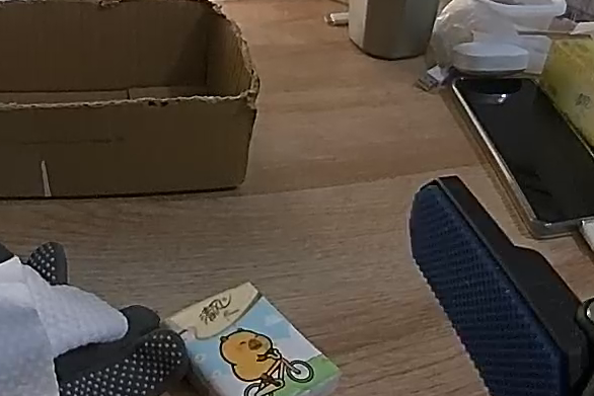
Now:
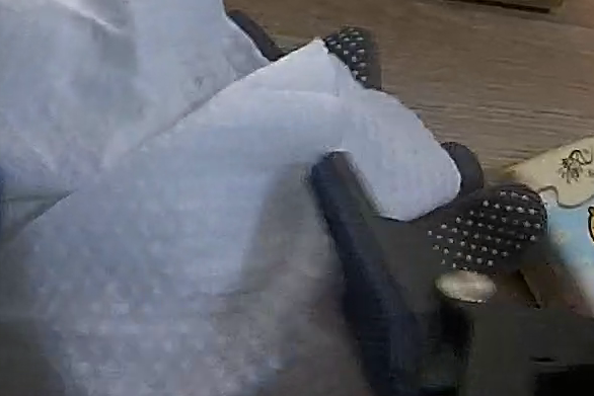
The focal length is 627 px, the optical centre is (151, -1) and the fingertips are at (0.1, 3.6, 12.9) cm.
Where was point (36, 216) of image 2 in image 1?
out of view
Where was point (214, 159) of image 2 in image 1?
out of view
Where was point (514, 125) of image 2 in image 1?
[198, 282]
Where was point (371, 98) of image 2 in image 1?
[57, 290]
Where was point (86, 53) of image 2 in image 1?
out of view
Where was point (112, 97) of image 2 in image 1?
out of view
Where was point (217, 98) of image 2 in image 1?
out of view
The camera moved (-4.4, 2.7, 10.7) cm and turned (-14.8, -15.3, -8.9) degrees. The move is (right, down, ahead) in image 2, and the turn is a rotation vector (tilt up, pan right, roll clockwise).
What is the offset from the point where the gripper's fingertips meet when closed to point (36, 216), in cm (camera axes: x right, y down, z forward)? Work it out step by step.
In image 1: out of view, so can't triangulate
Depth by eye ≈ 11.1 cm
Right of the camera ≈ -2.2 cm
Down from the camera ≈ 4.1 cm
From the fingertips = (right, down, depth) - fingertips = (-2.2, 4.1, 11.1) - (0.1, 3.6, 12.9) = (-2.3, 0.5, -1.8) cm
Would closing now pinch that exact spot? maybe
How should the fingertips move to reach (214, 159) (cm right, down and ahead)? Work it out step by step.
In image 1: out of view, so can't triangulate
Depth by eye ≈ 11.3 cm
Right of the camera = (x - centre x) · depth / focal length = (214 - 151) · 11.3 / 627 = 1.1 cm
Down from the camera = (y - centre y) · depth / focal length = (159 - (-1)) · 11.3 / 627 = 2.9 cm
From the fingertips = (right, down, depth) - fingertips = (1.1, 2.9, 11.3) - (0.1, 3.6, 12.9) = (1.0, -0.7, -1.6) cm
Would closing now pinch that exact spot? maybe
